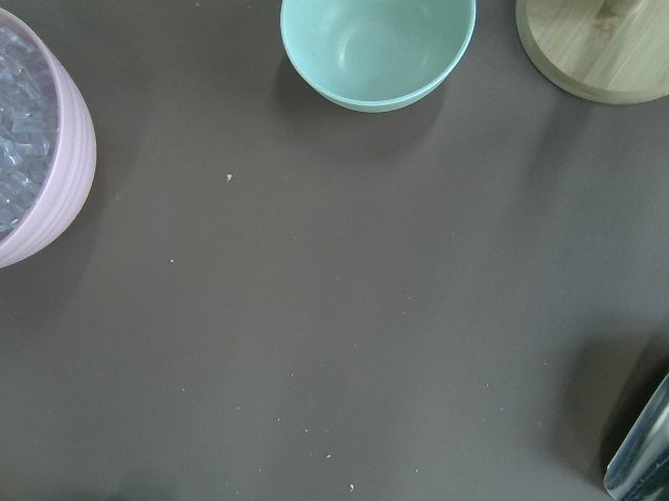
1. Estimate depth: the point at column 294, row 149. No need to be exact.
About 39 centimeters.
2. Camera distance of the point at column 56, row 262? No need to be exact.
I'd estimate 41 centimeters.
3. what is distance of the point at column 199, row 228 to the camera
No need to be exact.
About 39 centimeters from the camera.
